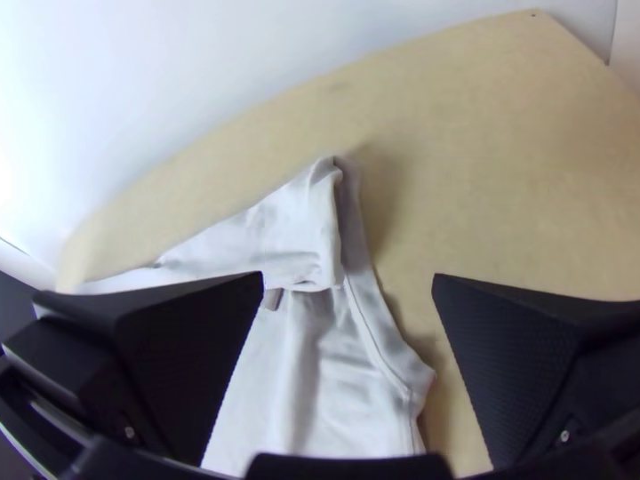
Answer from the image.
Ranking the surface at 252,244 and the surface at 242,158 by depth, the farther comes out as the surface at 242,158.
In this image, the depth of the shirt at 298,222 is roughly 26 centimeters.
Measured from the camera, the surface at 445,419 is 17 centimeters away.
